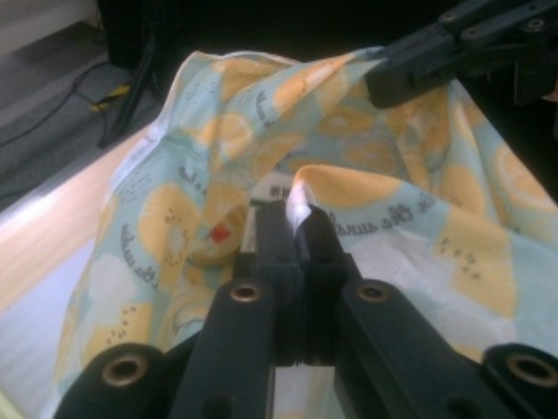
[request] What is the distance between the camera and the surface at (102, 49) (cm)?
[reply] Close to 174.1 cm.
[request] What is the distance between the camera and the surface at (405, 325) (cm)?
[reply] Close to 6.4 cm.
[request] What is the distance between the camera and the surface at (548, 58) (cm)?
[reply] Close to 17.5 cm.
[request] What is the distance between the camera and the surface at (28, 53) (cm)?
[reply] Close to 163.9 cm.
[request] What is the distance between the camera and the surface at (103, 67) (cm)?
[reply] Close to 165.5 cm.
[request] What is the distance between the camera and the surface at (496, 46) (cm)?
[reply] Close to 17.4 cm.
